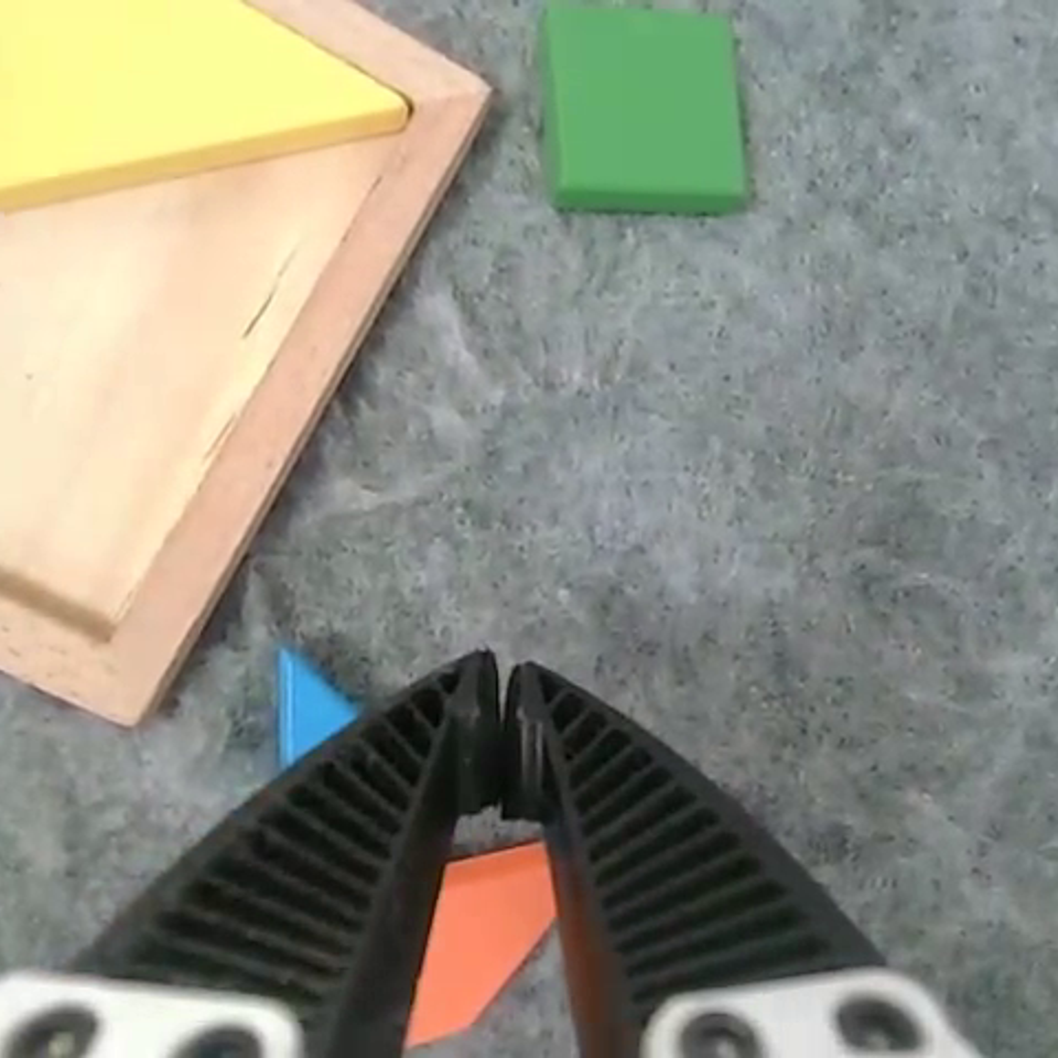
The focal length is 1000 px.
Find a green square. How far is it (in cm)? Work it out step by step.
Position in the image: (642, 106)
Opposite edges: (541, 108), (741, 108)
Span in pixels = 741 - 541 = 200 px
Real span ≈ 3.7 cm
Depth = focal length · real span / span in pixels = 1000 · 3.7 / 200 = 18.5 cm
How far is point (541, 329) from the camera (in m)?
0.180
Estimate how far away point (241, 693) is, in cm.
16.2
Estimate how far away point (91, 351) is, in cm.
16.3
